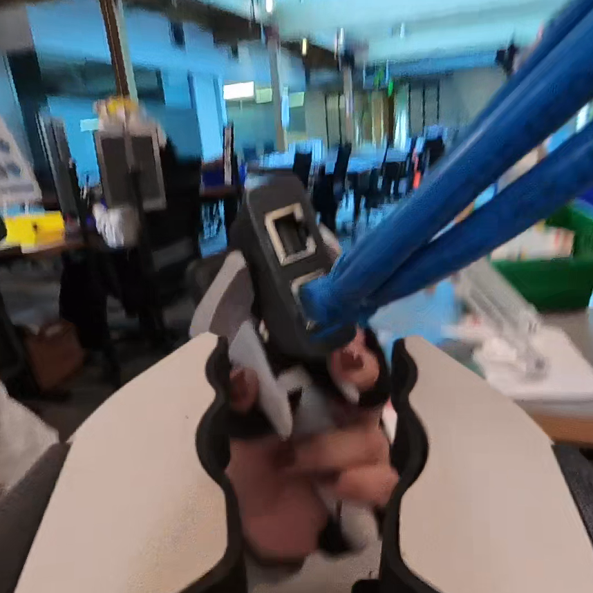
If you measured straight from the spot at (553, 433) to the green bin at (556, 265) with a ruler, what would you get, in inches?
14.1 in
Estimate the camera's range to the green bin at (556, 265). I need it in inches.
32.1 in
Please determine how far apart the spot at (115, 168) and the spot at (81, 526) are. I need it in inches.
94.1 in
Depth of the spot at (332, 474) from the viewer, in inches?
10.0 in
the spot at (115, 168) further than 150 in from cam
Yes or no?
no
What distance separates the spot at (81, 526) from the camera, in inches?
2.9 in
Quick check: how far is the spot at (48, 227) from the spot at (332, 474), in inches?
107.0 in
